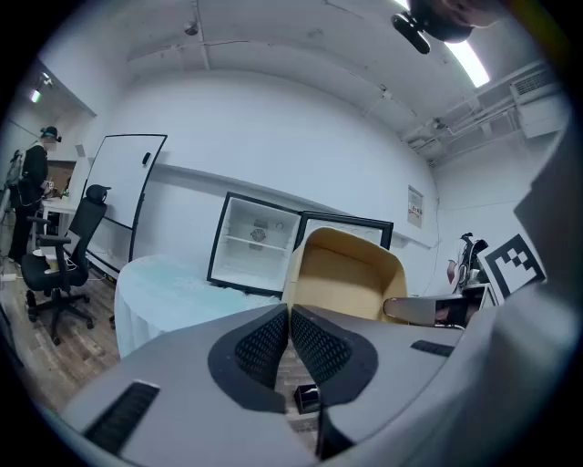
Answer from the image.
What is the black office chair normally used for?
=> It is normally used for sitting, typically at a desk.
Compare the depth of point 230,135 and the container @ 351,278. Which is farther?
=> point 230,135
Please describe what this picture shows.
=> A wide-angle view from a gripper shows a white-walled room with a tan open container, a small open fridge, a table draped in a pale blue cloth, a whiteboard, a black office chair and a person standing at the left.
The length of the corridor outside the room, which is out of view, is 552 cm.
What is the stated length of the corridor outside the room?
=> 552 cm.
